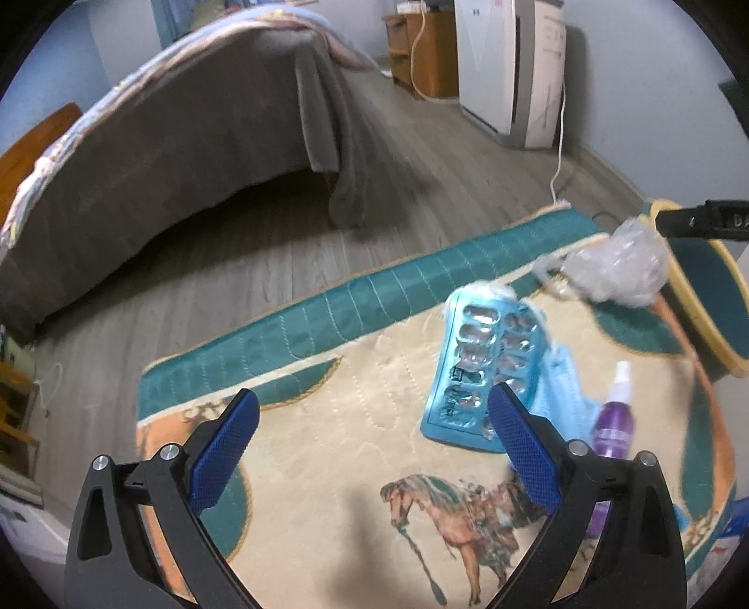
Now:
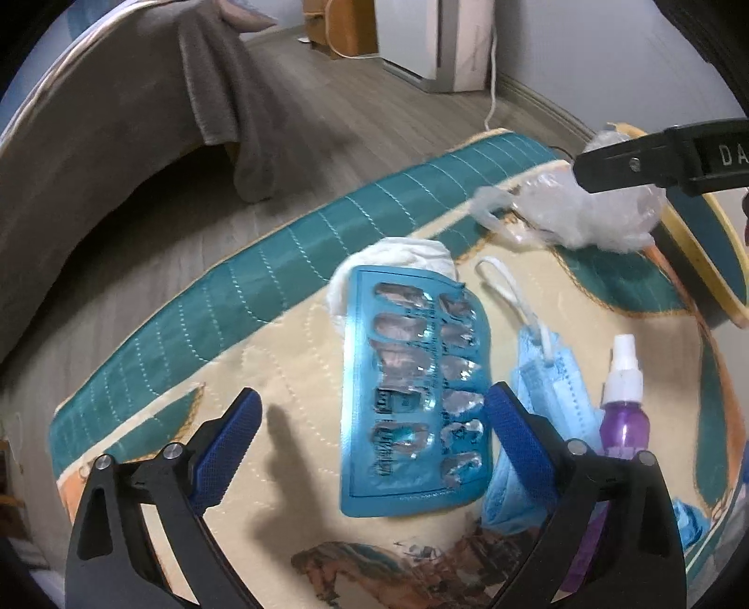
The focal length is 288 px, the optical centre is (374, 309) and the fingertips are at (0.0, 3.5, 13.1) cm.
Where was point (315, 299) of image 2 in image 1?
[431, 311]
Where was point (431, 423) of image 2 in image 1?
[482, 393]
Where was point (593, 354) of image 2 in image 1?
[599, 373]
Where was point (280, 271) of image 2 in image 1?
[408, 289]
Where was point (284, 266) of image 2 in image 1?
[411, 287]
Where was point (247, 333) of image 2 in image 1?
[382, 326]
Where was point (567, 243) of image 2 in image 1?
[593, 298]
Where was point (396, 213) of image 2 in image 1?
[486, 264]
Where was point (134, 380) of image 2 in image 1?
[274, 346]
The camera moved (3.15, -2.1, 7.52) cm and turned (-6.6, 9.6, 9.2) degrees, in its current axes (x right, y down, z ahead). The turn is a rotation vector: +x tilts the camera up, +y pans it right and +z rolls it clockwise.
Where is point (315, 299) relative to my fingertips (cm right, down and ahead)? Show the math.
Match in image 1: (431, 311)
Lens distortion: small
Without the rotation = (431, 311) rotated by (6.6, -9.6, -9.2) degrees = (379, 273)
Shift in x = 379 - 315 = 64 px
Pixels from centre = 379 - 374 = 5 px
Depth = (focal length * move right - pixels from centre * move ahead) / shift = (288 * 3.15 - 5 * 7.52) / 64 = (907.2 - 37.6) / 64 = 869.6 / 64 = 13.6 cm
Right of the camera = (x - centre x) * depth / focal length = (315 - 374) * 13.6 / 288 = -2.8 cm
Down from the camera = (y - centre y) * depth / focal length = (299 - 309) * 13.6 / 288 = -0.5 cm
Offset = (right, down, depth) - fingertips = (-2.8, -0.5, 13.6) - (0.0, 3.5, 13.1) = (-2.8, -4.0, 0.5) cm
Between the fingers? no
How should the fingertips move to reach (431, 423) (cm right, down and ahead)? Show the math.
Match in image 1: (482, 393)
Lens distortion: small
Without the rotation = (482, 393) rotated by (6.6, -9.6, -9.2) degrees = (437, 342)
Shift in y = 342 - 423 = -81 px
Pixels from centre = 342 - 309 = 33 px
Depth = (focal length * move down - pixels from centre * move ahead) / shift = (288 * (-2.1) - 33 * 7.52) / (-81) = (-604.8 - 248.16) / (-81) = -852.96 / (-81) = 10.5 cm
Right of the camera ≈ 2.2 cm
Down from the camera ≈ 4.5 cm
Offset = (right, down, depth) - fingertips = (2.2, 4.5, 10.5) - (0.0, 3.5, 13.1) = (2.2, 1.0, -2.6) cm
Between the fingers? maybe
